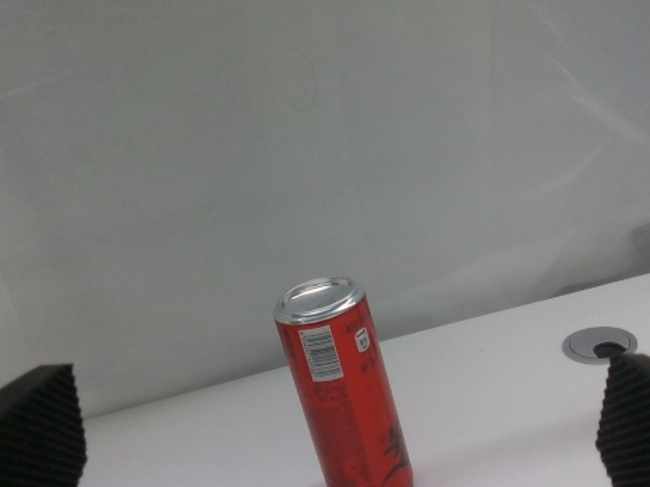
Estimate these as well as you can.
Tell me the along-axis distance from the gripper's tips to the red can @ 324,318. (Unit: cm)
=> 20.0 cm
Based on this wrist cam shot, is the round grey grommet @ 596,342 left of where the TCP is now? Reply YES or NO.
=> NO
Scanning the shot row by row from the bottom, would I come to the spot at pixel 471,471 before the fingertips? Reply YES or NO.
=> YES
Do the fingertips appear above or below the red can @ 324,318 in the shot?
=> below
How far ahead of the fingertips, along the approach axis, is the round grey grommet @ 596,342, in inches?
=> 13.6 in
